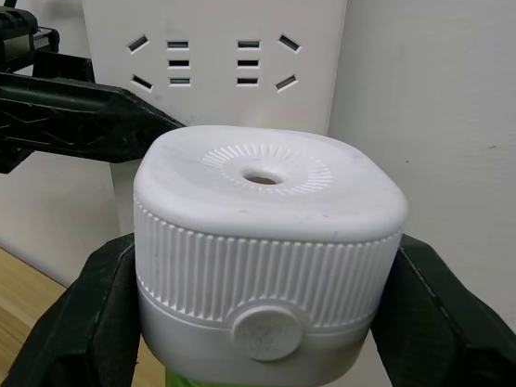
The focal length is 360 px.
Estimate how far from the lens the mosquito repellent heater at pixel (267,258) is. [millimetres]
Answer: 63mm
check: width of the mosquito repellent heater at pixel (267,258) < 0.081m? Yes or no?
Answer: yes
